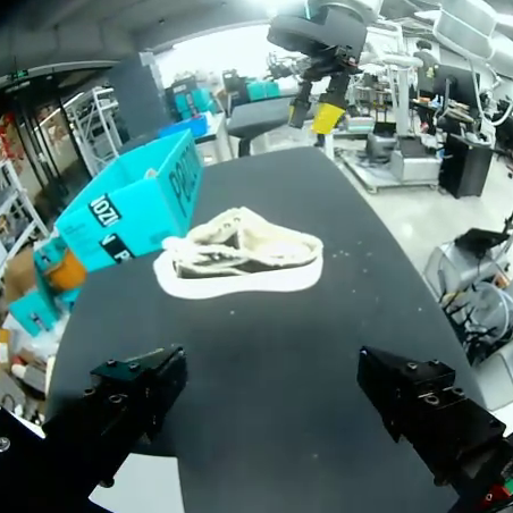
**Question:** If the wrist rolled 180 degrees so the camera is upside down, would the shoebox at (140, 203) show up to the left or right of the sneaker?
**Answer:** Right

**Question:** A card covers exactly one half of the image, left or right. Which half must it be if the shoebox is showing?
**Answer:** Right

